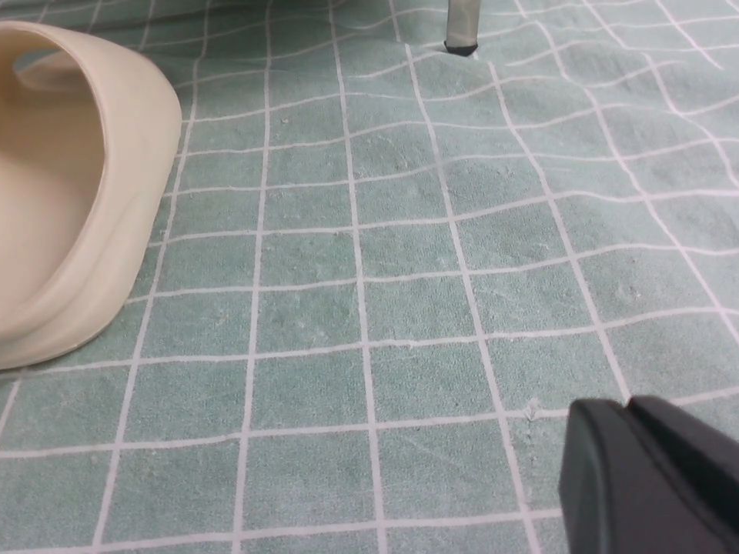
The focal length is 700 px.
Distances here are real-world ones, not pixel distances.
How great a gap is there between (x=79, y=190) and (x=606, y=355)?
242 mm

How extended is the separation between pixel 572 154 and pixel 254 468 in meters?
0.22

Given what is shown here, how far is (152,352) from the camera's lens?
10.56 inches

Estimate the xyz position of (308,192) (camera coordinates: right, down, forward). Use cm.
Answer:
(-3.0, -4.1, 33.7)

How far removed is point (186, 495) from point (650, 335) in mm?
171

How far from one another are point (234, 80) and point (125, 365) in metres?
0.22

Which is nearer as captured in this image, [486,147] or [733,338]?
[733,338]

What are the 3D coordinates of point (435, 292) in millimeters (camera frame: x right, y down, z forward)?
(26, 6, 282)

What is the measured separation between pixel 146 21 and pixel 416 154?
26.5 cm

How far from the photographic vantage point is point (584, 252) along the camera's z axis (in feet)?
0.96

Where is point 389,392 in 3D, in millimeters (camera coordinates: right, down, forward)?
(7, 41, 246)

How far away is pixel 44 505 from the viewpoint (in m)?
0.22

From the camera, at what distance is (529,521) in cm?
20.9

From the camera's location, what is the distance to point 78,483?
0.747 ft

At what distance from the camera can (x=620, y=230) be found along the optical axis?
30.3 cm

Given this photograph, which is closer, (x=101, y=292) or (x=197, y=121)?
(x=101, y=292)

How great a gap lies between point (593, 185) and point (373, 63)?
166 mm

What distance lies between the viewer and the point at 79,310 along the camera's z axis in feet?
0.86

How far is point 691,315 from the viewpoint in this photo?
0.27 metres

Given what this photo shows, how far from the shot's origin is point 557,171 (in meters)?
0.34

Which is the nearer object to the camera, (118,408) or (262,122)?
(118,408)
